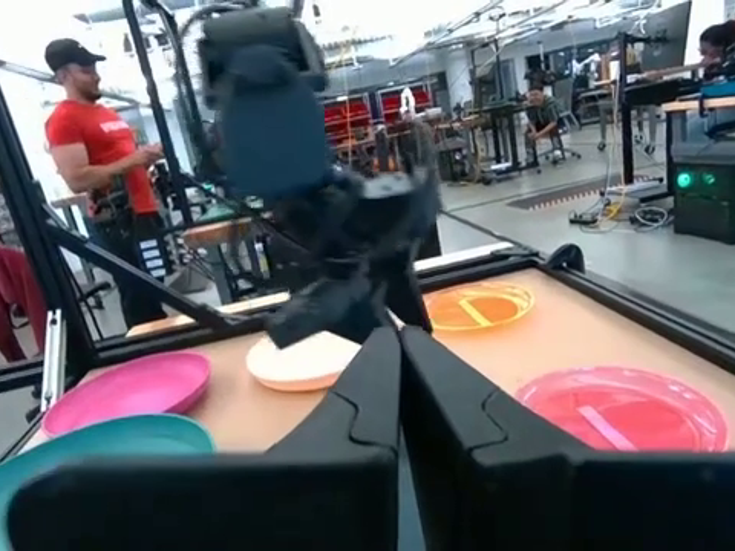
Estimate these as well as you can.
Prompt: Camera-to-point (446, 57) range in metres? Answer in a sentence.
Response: Point (446, 57) appears at a camera distance of 4.92 meters.

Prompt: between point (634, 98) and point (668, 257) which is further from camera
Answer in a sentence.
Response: Of point (634, 98) and point (668, 257), the camera is farther from point (634, 98).

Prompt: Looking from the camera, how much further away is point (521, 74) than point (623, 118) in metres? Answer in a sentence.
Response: Behind point (623, 118), at a greater camera distance, sits point (521, 74), by 1.40 meters.

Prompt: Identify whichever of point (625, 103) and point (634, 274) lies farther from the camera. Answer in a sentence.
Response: Depth comparison of point (625, 103) and point (634, 274): the farther is point (625, 103).

